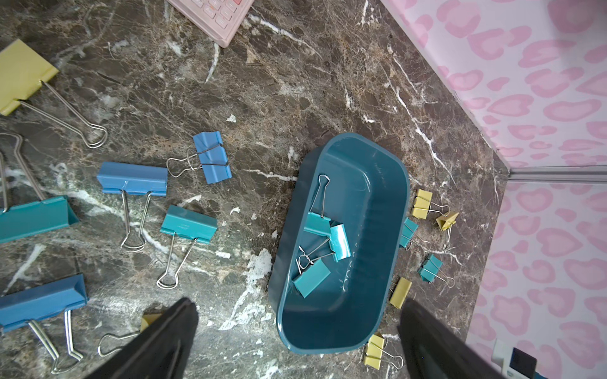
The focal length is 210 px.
Q: If a right-to-left scan line sweeps across the photo, does it pass the gripper after or before the yellow binder clip seen at (422, 203)?
Options: after | before
A: after
Q: To crop the teal binder clip seen at (186, 224) out of this picture while leaving the yellow binder clip seen at (422, 203) in, which edge, left or right, should the crop come from?
Options: left | right
A: left
Q: Which side, right or left, should the arm veer to deliberately nudge the teal binder clip seen at (186, 224)?
Options: right | left
A: left
